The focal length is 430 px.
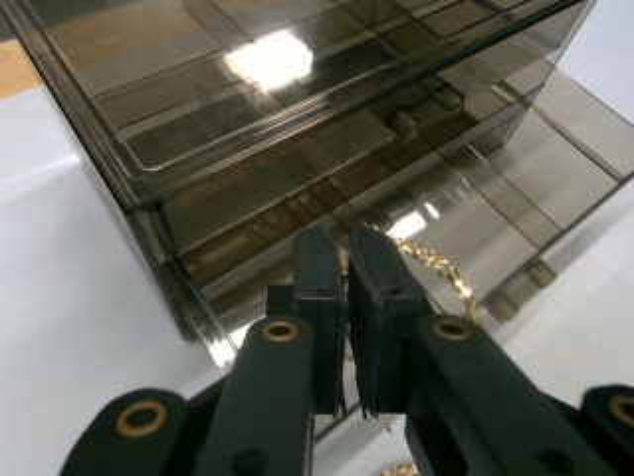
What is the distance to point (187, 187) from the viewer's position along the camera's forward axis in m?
0.119

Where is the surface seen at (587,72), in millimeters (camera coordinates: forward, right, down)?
(343, 209, -128)

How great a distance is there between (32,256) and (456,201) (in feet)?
0.772

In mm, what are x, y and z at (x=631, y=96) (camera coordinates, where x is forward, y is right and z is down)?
(331, 233, -106)

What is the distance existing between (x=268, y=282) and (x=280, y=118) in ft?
0.333

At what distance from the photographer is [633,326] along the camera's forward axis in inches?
8.95

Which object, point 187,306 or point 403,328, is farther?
point 187,306

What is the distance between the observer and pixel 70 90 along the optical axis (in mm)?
133

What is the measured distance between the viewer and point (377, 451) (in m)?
0.183

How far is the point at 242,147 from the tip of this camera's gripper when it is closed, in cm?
4.5

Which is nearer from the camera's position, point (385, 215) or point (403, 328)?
point (403, 328)

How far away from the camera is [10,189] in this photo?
23.2 centimetres

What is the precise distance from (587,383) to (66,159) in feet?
0.991

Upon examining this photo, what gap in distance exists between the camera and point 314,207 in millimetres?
231

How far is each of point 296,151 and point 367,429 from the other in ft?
0.404

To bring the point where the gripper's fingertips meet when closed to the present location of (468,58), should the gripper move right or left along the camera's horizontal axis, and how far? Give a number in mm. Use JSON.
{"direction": "right", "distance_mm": 57}

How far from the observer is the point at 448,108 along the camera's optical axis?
176 mm

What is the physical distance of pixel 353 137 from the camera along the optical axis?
15.8 centimetres

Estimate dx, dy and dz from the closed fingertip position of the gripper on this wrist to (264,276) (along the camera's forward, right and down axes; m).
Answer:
(0.103, -0.030, 0.012)

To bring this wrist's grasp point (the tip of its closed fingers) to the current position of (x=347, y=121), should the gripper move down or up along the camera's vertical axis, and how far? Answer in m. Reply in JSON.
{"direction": "up", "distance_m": 0.047}

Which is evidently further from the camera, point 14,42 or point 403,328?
point 14,42

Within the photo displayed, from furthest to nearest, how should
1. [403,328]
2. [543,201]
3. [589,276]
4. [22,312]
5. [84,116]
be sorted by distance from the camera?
1. [543,201]
2. [589,276]
3. [22,312]
4. [84,116]
5. [403,328]

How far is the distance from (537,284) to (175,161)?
149 mm

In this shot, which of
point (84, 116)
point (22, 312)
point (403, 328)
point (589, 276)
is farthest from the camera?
point (589, 276)

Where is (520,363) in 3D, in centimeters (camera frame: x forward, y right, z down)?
(21.0, 9.7, 6.0)

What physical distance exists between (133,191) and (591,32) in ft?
1.362

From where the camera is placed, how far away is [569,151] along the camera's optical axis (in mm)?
247
